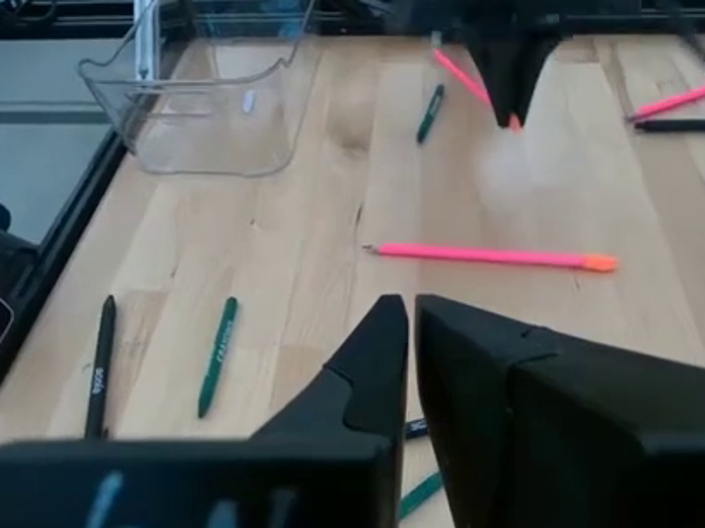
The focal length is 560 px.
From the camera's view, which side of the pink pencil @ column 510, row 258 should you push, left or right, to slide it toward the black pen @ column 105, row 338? Right
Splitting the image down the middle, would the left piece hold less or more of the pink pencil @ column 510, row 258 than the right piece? Less
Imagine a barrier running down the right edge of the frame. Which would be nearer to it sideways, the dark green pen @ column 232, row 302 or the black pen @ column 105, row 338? The dark green pen
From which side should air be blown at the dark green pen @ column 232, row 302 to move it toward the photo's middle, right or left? Left
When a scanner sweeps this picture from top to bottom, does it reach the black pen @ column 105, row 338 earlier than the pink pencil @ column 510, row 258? No
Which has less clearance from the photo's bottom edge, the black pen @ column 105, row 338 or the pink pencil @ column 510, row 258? The black pen
